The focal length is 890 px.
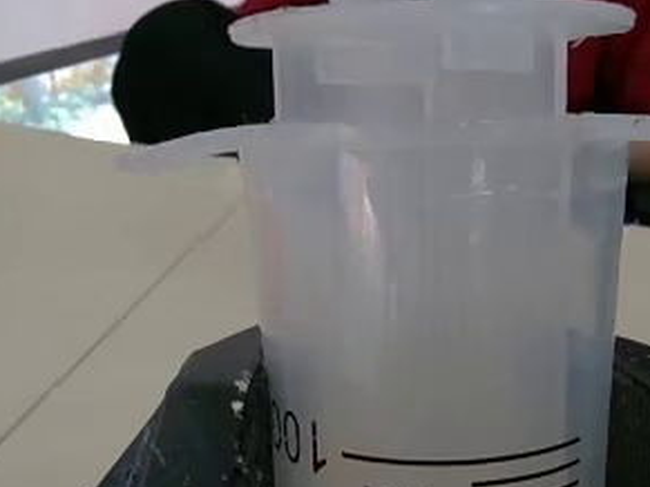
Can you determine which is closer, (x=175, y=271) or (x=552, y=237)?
(x=552, y=237)

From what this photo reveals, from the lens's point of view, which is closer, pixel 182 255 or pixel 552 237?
pixel 552 237

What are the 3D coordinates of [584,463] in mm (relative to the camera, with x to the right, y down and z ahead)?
(24, 20, 80)

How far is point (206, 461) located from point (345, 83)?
0.112 ft

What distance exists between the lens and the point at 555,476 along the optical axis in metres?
0.078

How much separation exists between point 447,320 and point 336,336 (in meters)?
0.010

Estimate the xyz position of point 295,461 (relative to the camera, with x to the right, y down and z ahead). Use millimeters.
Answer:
(-3, 21, 82)

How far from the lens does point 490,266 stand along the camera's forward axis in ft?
0.243

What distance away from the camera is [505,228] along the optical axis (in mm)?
74

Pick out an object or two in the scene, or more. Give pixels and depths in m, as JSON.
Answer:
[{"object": "syringe", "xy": [441, 421], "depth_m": 0.075}]

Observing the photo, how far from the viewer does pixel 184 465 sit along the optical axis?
0.071m

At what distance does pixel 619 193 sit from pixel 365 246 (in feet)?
0.084

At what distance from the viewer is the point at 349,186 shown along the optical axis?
2.94 inches

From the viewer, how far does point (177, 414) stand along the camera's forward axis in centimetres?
7.7

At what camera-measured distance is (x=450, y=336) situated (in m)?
0.075

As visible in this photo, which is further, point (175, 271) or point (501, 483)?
point (175, 271)

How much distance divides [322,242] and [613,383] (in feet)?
0.106

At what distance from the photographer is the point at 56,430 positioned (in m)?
0.356
